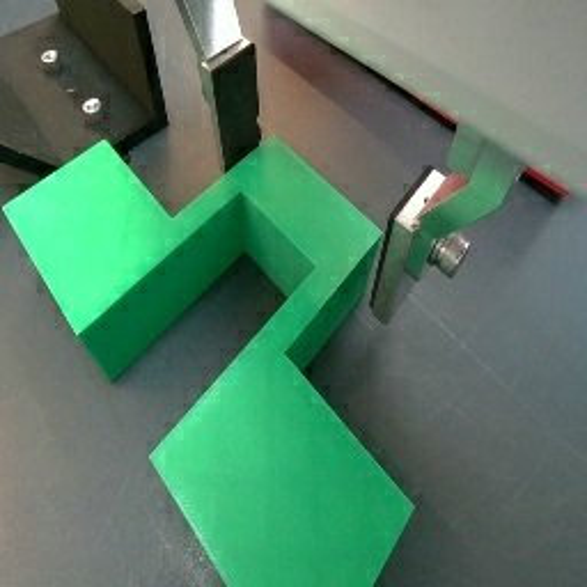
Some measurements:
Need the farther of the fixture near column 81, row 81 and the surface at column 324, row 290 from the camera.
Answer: The fixture near column 81, row 81 sits farther back.
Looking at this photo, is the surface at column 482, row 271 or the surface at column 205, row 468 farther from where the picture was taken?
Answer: That would be the surface at column 482, row 271.
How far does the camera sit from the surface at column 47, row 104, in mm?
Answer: Around 201 millimetres.
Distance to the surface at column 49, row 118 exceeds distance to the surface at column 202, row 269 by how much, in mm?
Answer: 45 millimetres more distance.
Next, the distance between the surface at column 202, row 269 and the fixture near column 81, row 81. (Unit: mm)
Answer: Somewhere around 137 millimetres.
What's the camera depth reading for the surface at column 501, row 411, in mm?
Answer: Looks like 140 millimetres.
